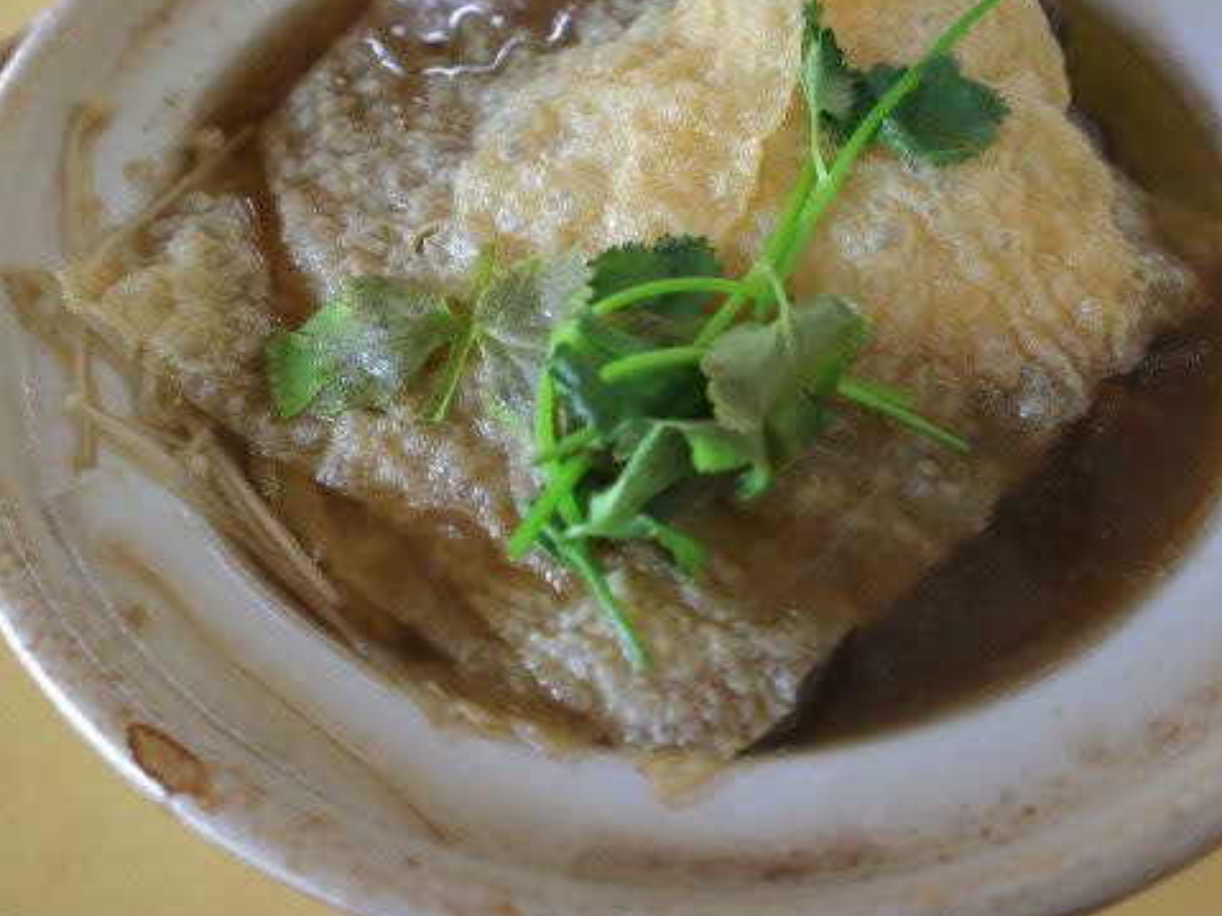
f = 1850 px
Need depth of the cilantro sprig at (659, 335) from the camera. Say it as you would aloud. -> Two hundred sixty-three millimetres
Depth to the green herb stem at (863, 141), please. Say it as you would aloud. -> Two hundred eighty-three millimetres
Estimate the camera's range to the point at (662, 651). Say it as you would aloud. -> Two hundred fifty-eight millimetres
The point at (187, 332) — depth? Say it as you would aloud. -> Two hundred eighty-three millimetres
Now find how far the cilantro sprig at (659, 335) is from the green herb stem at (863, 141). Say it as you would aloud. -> Forty-six millimetres
